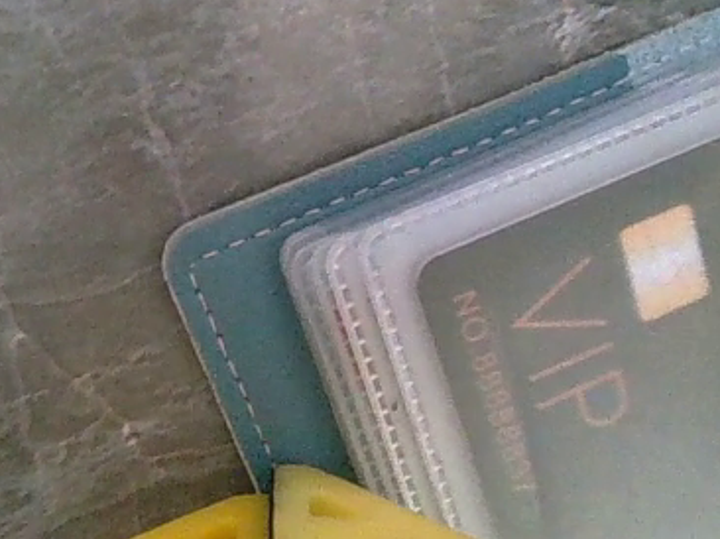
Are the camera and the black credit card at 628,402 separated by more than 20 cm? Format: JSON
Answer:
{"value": false}
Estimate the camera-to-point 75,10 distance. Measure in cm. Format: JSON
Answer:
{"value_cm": 8}
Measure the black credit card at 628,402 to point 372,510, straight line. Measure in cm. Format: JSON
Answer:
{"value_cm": 4}
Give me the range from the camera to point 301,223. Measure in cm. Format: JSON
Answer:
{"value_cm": 9}
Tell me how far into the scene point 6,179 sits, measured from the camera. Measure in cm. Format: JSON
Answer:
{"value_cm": 8}
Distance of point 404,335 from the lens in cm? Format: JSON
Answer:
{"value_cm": 9}
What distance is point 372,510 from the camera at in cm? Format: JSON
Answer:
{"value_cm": 8}
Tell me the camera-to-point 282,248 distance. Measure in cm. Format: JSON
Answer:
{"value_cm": 9}
